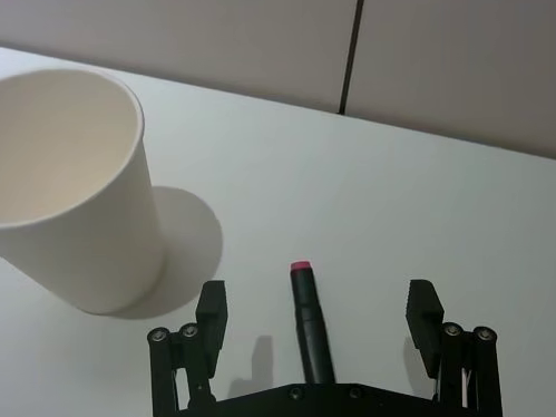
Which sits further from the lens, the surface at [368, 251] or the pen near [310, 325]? The surface at [368, 251].
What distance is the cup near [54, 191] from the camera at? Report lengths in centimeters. Its depth is about 22.4 centimeters.
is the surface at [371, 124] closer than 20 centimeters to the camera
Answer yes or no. no
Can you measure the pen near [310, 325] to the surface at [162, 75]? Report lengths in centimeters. Roughly 25.2 centimeters.
